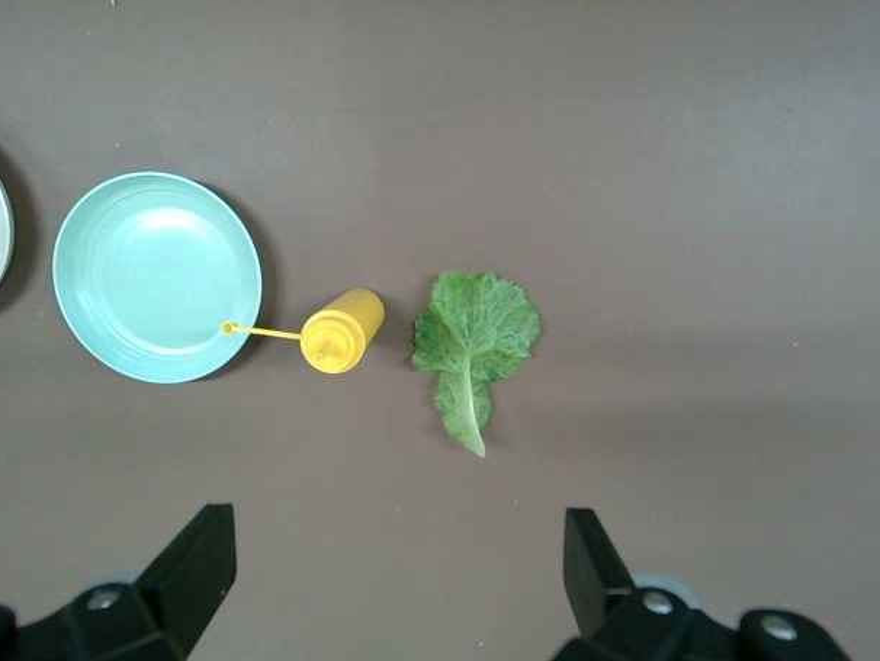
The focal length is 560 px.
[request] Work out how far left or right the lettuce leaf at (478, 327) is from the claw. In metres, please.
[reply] 0.048 m to the right
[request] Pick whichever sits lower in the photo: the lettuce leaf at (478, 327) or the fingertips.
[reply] the fingertips
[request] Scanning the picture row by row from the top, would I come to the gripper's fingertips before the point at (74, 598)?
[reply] yes
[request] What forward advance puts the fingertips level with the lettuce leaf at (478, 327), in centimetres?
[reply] approx. 36.8 cm
